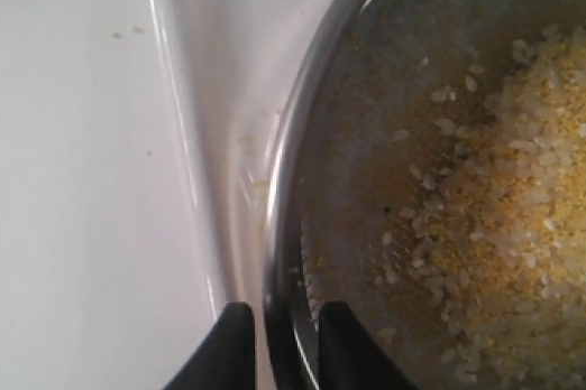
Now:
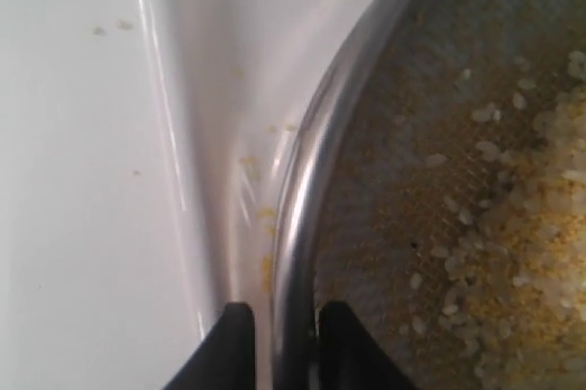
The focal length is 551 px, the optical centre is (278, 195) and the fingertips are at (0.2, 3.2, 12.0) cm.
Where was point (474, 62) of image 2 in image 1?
[432, 51]
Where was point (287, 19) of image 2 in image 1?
[275, 18]
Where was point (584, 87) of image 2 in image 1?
[526, 70]
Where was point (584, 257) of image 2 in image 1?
[528, 212]
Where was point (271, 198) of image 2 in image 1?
[265, 171]
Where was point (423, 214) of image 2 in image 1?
[393, 182]
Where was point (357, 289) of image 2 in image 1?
[339, 246]
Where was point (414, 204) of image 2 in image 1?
[385, 174]
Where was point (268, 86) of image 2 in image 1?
[260, 76]
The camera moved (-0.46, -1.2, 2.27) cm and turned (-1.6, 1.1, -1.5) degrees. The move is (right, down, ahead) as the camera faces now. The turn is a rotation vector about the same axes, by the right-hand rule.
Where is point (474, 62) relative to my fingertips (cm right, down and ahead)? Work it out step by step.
Same point in image 1: (432, 51)
Lens distortion: small
Without the rotation = (432, 51) rotated by (1.6, -1.1, 1.5) degrees = (426, 39)
Shift in x = 426 - 474 = -48 px
Pixels from centre = 426 - 278 = 148 px
Depth = (focal length * move right - pixels from centre * move ahead) / shift = (551 * (-0.46) - 148 * 2.27) / (-48) = (-253.46 - 335.96) / (-48) = -589.42 / (-48) = 12.3 cm
Right of the camera = (x - centre x) * depth / focal length = (474 - 278) * 12.3 / 551 = 4.4 cm
Down from the camera = (y - centre y) * depth / focal length = (62 - 195) * 12.3 / 551 = -3.0 cm
Offset = (right, down, depth) - fingertips = (4.4, -3.0, 12.3) - (0.2, 3.2, 12.0) = (4.2, -6.2, 0.3) cm
Between the fingers? no
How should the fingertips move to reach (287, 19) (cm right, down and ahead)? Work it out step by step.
Same point in image 1: (275, 18)
Lens distortion: small
Without the rotation = (275, 18) rotated by (1.6, -1.1, 1.5) degrees = (269, 1)
Shift in x = 269 - 287 = -18 px
Pixels from centre = 269 - 278 = -9 px
Depth = (focal length * move right - pixels from centre * move ahead) / shift = (551 * (-0.46) - (-9) * 2.27) / (-18) = (-253.46 - (-20.43)) / (-18) = -233.03 / (-18) = 12.9 cm
Right of the camera = (x - centre x) * depth / focal length = (287 - 278) * 12.9 / 551 = 0.2 cm
Down from the camera = (y - centre y) * depth / focal length = (19 - 195) * 12.9 / 551 = -4.1 cm
Offset = (right, down, depth) - fingertips = (0.2, -4.1, 12.9) - (0.2, 3.2, 12.0) = (0.0, -7.3, 0.9) cm
Between the fingers? no
